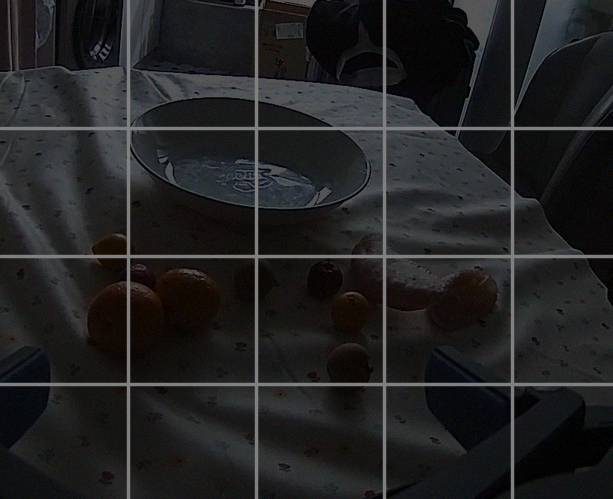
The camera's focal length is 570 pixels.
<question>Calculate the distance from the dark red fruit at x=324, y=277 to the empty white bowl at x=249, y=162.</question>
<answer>About 7.1 inches.</answer>
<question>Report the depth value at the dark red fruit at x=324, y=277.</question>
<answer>About 15.4 inches.</answer>
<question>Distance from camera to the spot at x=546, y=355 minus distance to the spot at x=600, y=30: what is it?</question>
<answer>About -37.6 inches.</answer>
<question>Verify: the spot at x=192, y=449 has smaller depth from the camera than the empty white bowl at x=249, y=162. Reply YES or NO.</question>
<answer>YES.</answer>
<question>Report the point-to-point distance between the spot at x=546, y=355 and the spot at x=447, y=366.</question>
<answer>About 12.2 inches.</answer>
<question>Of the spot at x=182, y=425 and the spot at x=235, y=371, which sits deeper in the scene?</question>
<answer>The spot at x=235, y=371.</answer>
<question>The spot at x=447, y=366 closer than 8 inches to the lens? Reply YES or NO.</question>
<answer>YES.</answer>
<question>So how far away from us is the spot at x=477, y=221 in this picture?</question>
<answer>About 20.8 inches.</answer>
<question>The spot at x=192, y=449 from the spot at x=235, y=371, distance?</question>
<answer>About 2.5 inches.</answer>
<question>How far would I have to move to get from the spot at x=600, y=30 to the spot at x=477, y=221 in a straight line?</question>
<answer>About 47.1 inches.</answer>
